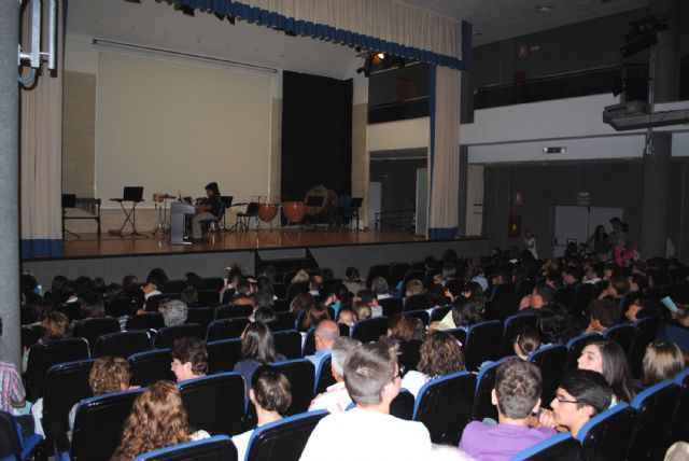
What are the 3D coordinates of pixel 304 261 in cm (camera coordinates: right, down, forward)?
(-79, 60, 1115)

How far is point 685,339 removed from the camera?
5113 mm

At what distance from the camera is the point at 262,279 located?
6969 millimetres

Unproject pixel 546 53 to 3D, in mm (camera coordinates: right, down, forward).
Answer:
(5200, -4562, 14641)

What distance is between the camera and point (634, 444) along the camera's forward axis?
293 centimetres

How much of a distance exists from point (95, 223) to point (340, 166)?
7541 millimetres

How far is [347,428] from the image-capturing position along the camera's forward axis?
1.89 metres

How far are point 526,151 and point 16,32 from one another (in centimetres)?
1155

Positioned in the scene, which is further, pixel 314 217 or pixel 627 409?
pixel 314 217

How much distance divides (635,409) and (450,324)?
2653 mm

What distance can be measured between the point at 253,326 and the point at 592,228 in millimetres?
12666

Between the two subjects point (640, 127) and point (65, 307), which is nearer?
point (65, 307)

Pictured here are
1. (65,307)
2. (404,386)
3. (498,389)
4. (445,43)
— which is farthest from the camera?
(445,43)

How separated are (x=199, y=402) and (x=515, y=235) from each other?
13.9 metres

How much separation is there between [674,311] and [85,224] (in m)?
12.4

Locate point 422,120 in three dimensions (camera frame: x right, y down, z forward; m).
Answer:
(2.09, -2.95, 15.20)

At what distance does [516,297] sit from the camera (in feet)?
24.3

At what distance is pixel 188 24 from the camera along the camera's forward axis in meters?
14.0

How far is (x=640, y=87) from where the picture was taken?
10.7 m

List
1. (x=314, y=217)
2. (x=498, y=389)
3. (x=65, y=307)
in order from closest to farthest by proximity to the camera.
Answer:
(x=498, y=389), (x=65, y=307), (x=314, y=217)

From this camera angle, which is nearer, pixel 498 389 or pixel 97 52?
pixel 498 389

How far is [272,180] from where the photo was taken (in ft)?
55.2

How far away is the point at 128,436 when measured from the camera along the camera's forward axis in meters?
2.34
